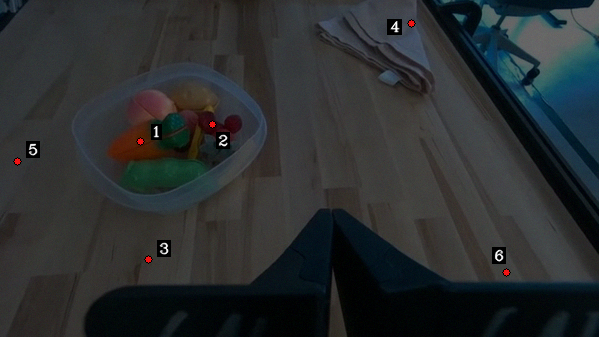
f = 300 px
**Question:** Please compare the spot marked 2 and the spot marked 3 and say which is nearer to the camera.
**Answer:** the spot marked 3

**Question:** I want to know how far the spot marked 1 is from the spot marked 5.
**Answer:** approx. 0.150 m

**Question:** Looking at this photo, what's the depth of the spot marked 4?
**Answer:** approx. 0.525 m

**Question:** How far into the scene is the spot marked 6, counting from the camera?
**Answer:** approx. 0.290 m

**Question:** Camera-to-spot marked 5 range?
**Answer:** approx. 0.320 m

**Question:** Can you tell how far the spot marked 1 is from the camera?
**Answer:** approx. 0.292 m

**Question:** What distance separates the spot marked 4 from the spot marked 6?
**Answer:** approx. 0.423 m

